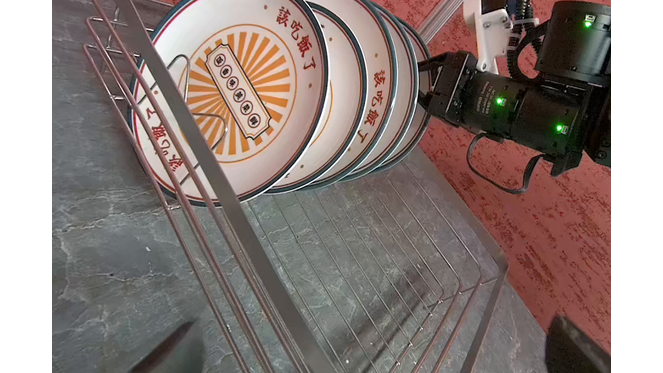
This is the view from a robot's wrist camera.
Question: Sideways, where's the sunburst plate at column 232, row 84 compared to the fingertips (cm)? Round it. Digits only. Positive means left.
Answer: 11

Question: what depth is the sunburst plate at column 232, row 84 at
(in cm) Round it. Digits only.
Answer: 29

